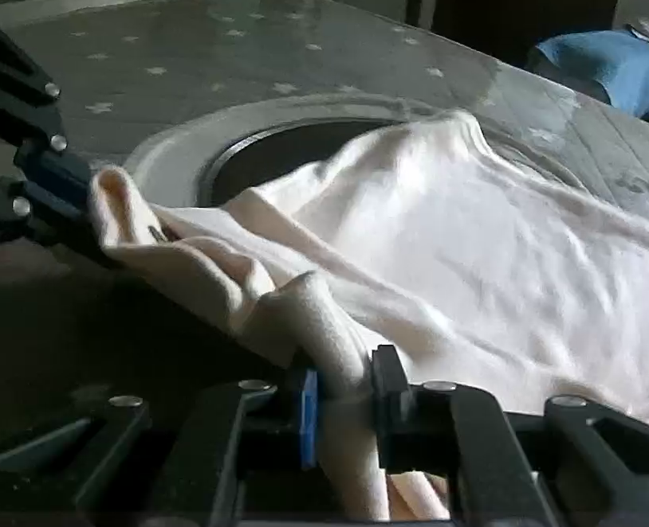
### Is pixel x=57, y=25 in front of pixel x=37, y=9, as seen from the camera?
yes

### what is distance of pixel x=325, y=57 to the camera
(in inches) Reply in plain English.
23 in.

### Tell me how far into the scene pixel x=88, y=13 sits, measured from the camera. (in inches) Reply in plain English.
That's 28 in.

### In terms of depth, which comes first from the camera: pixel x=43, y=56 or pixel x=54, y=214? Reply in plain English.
That would be pixel x=54, y=214.

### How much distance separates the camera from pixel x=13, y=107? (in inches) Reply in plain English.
That's 8 in.

